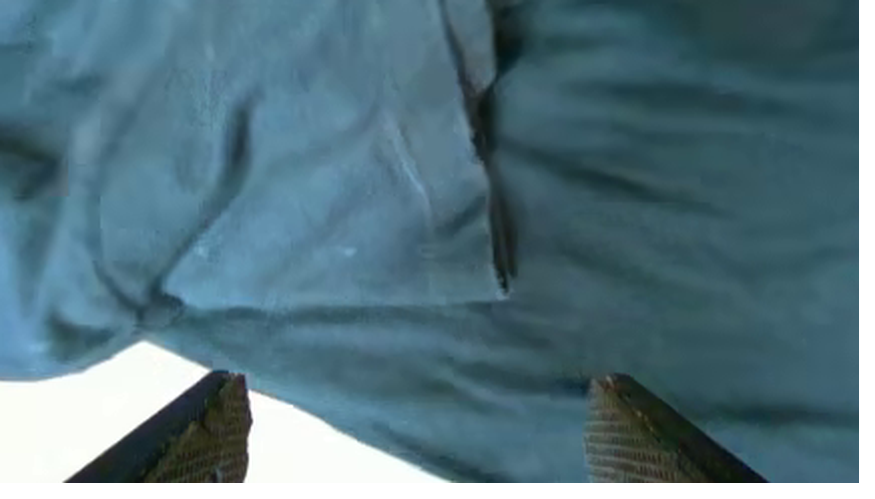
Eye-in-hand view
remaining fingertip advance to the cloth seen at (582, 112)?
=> 8.7 cm
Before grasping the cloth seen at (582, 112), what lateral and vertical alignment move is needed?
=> Right: 4.3 cm, then up: 1.5 cm
